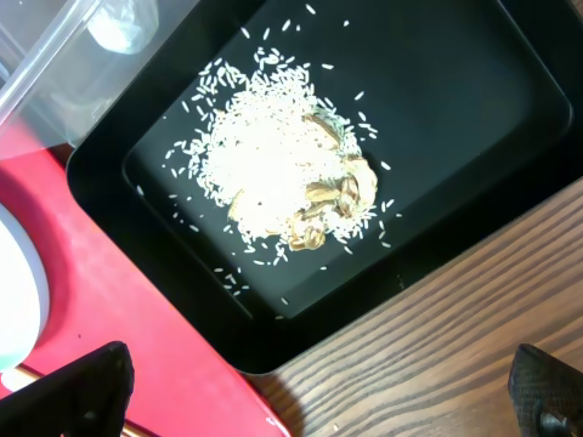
Query: depth of the spot at [386, 120]
A: 0.23 m B: 0.11 m
Result: A: 0.23 m
Query: depth of the black tray at [519, 109]
A: 0.31 m B: 0.15 m C: 0.21 m
Result: C: 0.21 m
Query: depth of the spot at [58, 289]
A: 0.34 m B: 0.58 m
Result: A: 0.34 m
Query: depth of the food scraps at [288, 170]
A: 0.25 m B: 0.14 m
Result: A: 0.25 m
Query: depth of the spot at [322, 236]
A: 0.26 m B: 0.14 m C: 0.48 m
Result: A: 0.26 m
Query: depth of the spot at [354, 81]
A: 0.23 m B: 0.59 m C: 0.94 m D: 0.37 m
Result: A: 0.23 m
